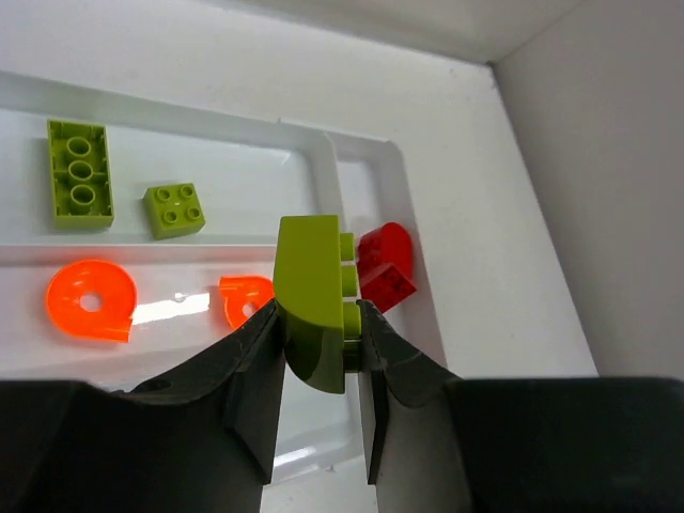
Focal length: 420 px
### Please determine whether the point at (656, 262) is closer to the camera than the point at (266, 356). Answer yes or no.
no

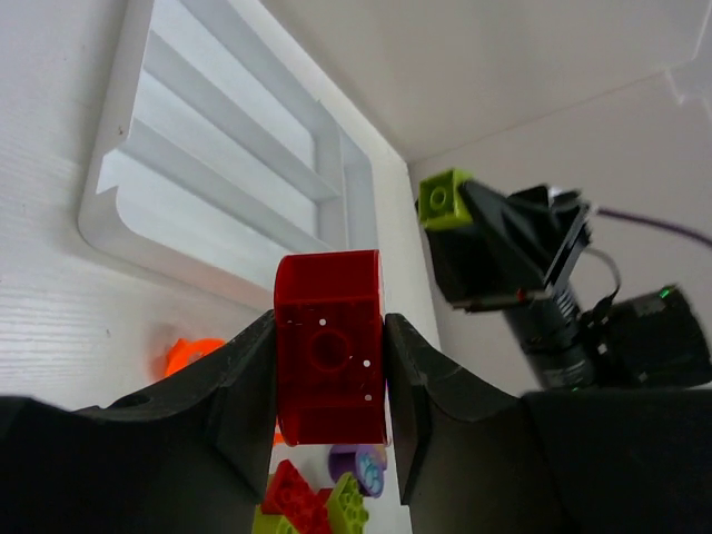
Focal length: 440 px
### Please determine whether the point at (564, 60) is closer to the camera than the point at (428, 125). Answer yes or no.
yes

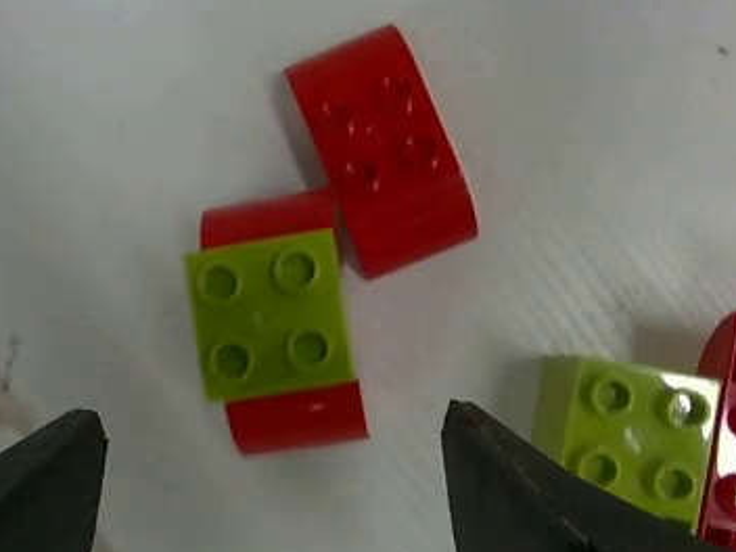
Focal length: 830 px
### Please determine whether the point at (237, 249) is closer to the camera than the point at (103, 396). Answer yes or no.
yes

